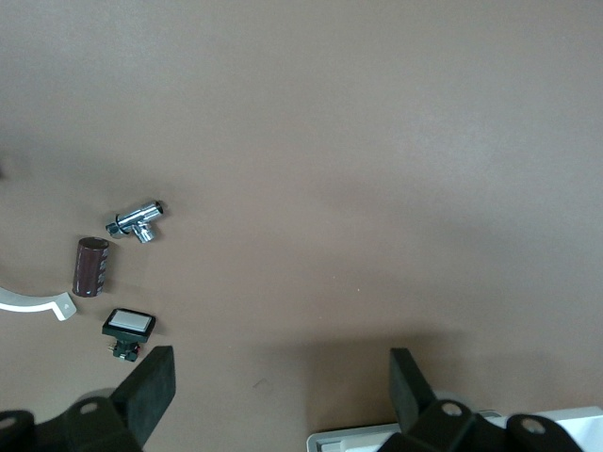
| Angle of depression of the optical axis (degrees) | 72 deg |
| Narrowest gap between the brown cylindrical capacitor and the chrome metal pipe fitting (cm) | 1.3 cm |
